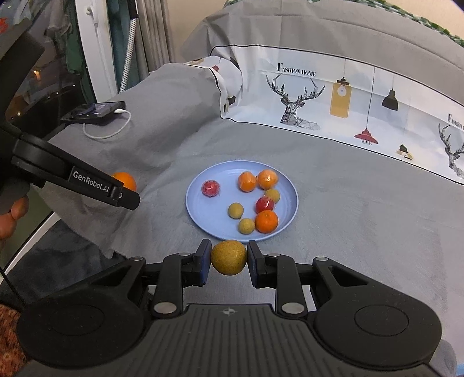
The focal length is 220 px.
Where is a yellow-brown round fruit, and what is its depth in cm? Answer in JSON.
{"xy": [229, 257], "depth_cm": 12.6}
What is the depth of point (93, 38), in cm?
71.3
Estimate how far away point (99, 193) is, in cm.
13.3
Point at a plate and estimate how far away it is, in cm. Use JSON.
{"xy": [200, 215], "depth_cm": 37.4}
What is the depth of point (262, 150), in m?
0.52
